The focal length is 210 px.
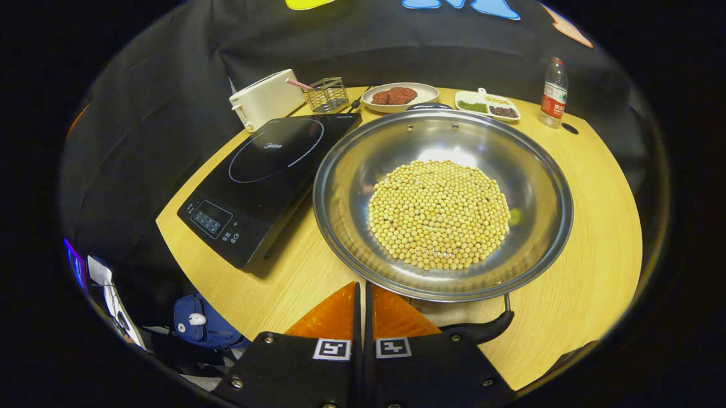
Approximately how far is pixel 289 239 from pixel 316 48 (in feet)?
2.400

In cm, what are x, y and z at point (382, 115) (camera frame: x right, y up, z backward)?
(4.8, 23.8, -44.3)

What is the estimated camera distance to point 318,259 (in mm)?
232

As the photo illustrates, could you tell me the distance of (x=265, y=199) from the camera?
0.246 m

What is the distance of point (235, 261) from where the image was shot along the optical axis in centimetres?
18.9

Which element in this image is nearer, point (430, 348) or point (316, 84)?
point (430, 348)

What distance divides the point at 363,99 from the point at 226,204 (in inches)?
17.04

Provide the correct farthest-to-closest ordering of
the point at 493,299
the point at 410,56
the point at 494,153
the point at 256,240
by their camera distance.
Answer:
the point at 410,56 → the point at 494,153 → the point at 256,240 → the point at 493,299

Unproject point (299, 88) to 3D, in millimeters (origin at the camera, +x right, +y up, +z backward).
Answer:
(-206, 429, -544)

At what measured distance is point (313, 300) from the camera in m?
0.197

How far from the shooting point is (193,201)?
0.274m

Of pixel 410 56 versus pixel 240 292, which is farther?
pixel 410 56

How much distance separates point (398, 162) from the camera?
0.276m

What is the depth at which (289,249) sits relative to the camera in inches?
9.71

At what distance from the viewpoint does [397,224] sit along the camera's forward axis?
0.722 feet

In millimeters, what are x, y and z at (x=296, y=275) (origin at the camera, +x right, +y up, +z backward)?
(-79, -97, -220)

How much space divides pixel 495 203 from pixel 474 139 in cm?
10.8

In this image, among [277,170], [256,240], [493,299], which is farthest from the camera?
[277,170]

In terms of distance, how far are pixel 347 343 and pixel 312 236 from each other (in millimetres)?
198

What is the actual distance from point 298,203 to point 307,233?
0.155 feet

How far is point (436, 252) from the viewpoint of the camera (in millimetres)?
191

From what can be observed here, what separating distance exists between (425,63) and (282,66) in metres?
0.572

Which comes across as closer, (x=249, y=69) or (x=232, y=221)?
(x=232, y=221)
